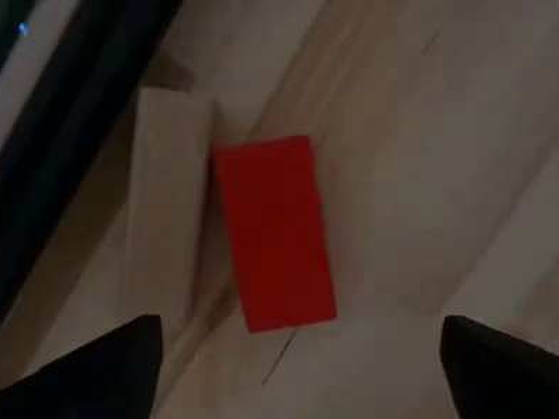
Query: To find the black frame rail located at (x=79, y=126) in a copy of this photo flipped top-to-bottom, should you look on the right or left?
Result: left
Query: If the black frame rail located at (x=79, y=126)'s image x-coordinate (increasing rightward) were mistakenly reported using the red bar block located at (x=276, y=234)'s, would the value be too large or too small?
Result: too large
